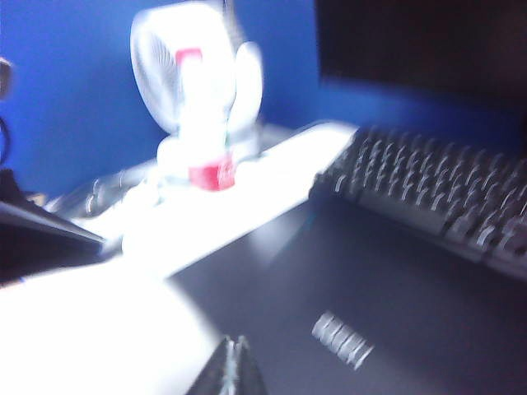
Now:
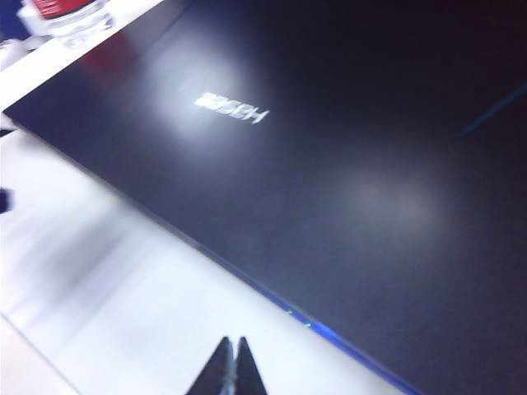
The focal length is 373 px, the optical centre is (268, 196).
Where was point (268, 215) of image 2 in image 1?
out of view
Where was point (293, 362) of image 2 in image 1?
out of view
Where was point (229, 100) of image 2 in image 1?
[332, 323]
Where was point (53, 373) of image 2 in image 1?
out of view
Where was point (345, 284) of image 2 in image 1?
out of view
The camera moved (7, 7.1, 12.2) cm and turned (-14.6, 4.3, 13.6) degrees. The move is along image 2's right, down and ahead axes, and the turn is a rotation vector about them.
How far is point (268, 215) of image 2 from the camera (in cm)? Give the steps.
Match in image 1: out of view, so can't triangulate
Estimated depth ~ 16.3 cm
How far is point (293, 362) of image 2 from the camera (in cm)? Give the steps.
Match in image 1: out of view, so can't triangulate
Estimated depth ~ 15.0 cm
